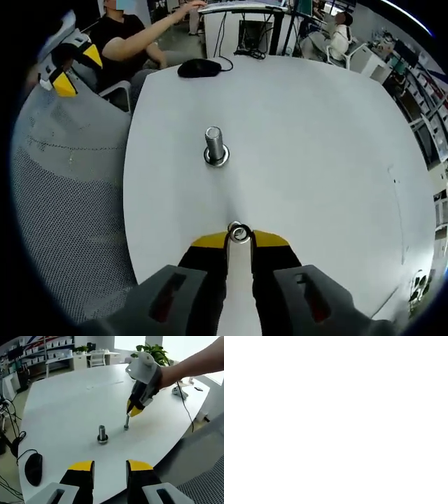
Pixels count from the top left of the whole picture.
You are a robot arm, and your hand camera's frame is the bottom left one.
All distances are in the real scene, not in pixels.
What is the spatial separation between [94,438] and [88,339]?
4.890 m

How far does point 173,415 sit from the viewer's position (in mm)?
478

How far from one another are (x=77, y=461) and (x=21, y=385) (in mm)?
3764

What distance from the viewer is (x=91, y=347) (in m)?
2.897

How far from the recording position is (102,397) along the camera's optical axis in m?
0.584

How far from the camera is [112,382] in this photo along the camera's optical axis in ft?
2.584

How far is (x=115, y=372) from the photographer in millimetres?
1045

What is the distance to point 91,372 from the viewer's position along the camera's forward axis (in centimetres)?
101.1

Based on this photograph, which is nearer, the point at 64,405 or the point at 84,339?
the point at 64,405

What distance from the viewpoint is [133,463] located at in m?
0.098

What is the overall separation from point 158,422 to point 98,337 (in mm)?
5044

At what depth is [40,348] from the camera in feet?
8.633

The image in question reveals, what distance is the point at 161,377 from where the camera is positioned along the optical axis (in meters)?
0.257

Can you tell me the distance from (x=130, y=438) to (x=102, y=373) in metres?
0.848

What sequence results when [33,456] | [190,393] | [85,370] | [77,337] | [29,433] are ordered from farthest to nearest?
[77,337], [85,370], [190,393], [29,433], [33,456]

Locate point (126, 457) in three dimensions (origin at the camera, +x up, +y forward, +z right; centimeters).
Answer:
(-11.7, 30.3, 4.6)

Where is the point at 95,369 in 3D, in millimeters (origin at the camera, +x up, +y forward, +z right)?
(612, 1120, -202)

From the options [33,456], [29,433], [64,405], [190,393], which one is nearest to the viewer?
[33,456]

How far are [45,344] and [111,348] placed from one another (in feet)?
9.407

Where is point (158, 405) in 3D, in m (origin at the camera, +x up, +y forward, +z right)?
(0.085, 0.551, 0.271)

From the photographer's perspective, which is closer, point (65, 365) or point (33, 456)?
point (33, 456)

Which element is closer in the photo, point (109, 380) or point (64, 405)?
point (64, 405)

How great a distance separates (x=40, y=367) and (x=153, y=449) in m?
4.679
